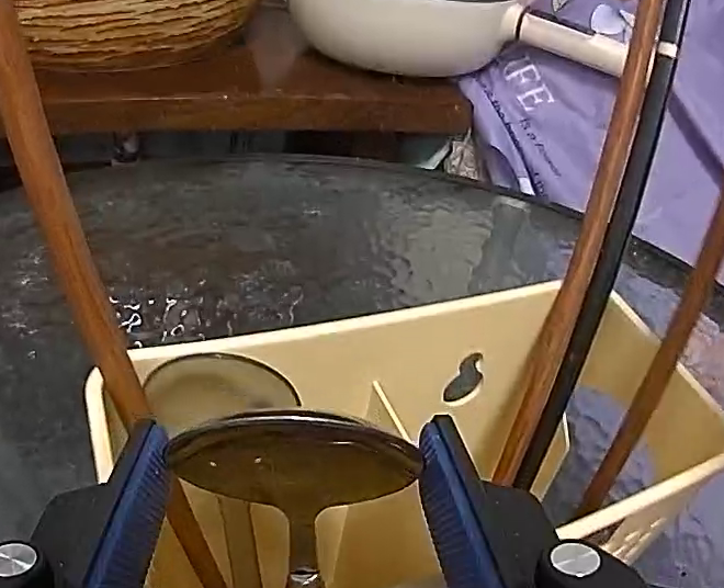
The distance between the camera and pixel 1,461 comes out to 28 cm.
Relative to the camera, pixel 51,536 sits at a depth of 8 cm.
Relative to the camera, pixel 611,521 sits at a depth of 13 cm.
The estimated depth of pixel 723,431 from the camera is 15 cm.
The z-distance from the camera to pixel 342,441 is 11 cm.
Pixel 653,276 appears at a camera distance of 49 cm.
The camera sees pixel 496,289 at a depth of 45 cm.
